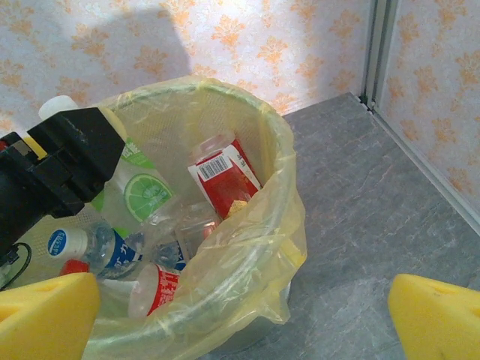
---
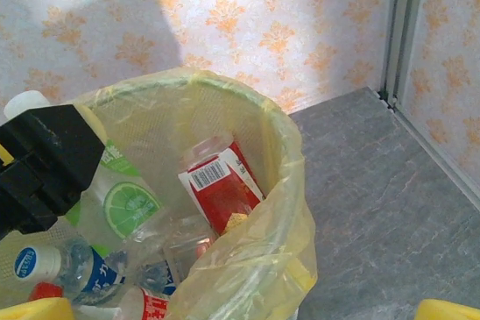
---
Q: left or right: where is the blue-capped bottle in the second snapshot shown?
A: left
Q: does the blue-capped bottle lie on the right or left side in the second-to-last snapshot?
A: left
